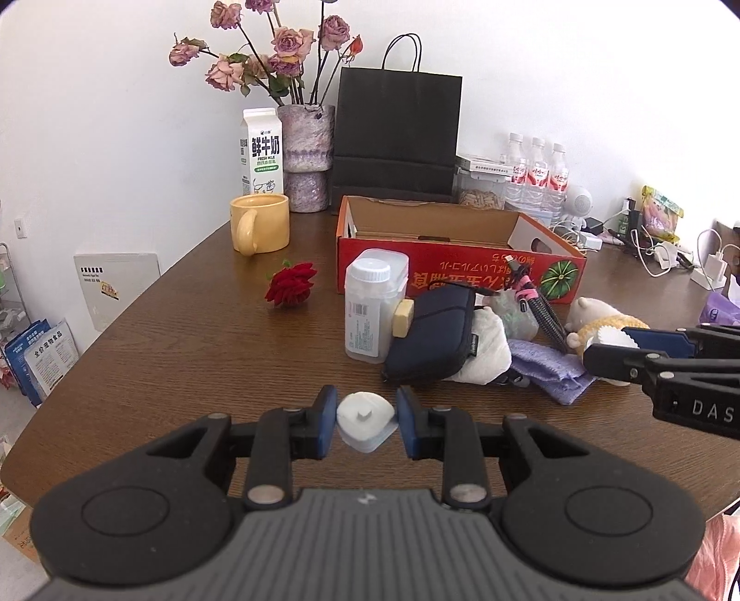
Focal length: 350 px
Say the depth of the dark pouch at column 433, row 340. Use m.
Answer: approx. 0.269 m
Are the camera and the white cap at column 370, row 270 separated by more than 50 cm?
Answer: no
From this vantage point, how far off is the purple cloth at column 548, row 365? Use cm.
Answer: approx. 24.5 cm
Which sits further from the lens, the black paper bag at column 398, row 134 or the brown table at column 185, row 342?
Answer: the black paper bag
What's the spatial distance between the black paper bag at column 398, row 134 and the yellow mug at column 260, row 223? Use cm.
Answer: approx. 35.5 cm
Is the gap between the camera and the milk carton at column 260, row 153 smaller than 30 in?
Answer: yes
